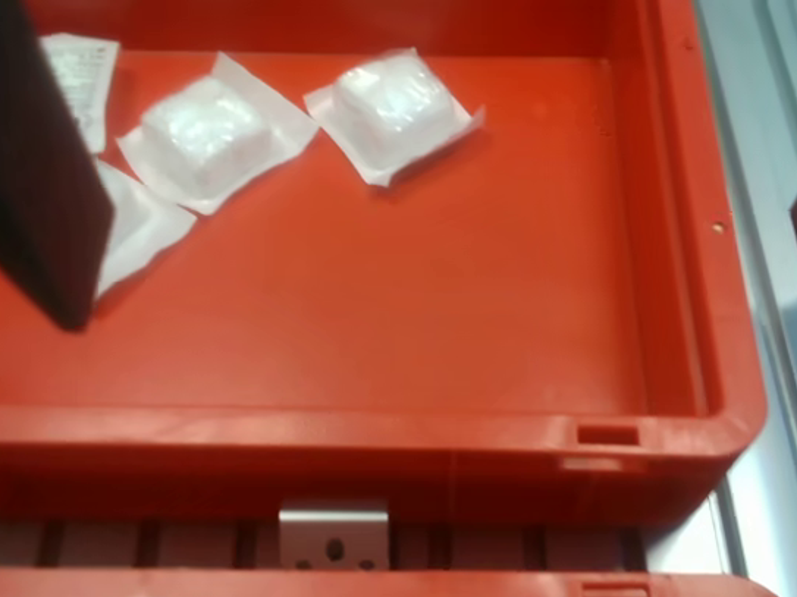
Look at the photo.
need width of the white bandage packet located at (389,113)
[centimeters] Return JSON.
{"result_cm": 6.2}

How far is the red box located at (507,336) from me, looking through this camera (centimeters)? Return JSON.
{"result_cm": 41.9}

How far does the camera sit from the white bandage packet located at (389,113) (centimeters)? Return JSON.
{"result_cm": 45.0}

